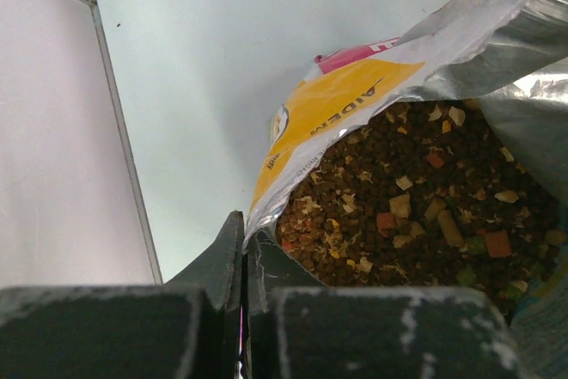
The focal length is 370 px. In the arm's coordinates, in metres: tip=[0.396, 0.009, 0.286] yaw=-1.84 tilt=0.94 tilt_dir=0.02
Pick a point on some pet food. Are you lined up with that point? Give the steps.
Pet food: pixel (418, 216)
Spot straight below the gripper: (323, 195)
Offset right in the picture: about 0.074 m
Offset up in the picture: about -0.015 m
Picture right, in the arm's axes = (cos(yaw), sin(yaw)) = (cos(-1.84), sin(-1.84)) = (-0.266, -0.964)
Picture up, in the arm's axes = (-sin(yaw), cos(yaw)) = (0.964, -0.266)
Move = offset right * picture right + offset up * picture up = 0.074 * (-0.266, -0.964) + (-0.015) * (0.964, -0.266) = (-0.034, -0.067) m
Goal = tip + move = (0.396, 0.009) + (-0.034, -0.067) = (0.362, -0.058) m
Distance to move = sqrt((-0.034)^2 + (-0.067)^2) = 0.075 m
Lined up (within 0.02 m)? 0.075 >= 0.02, so no
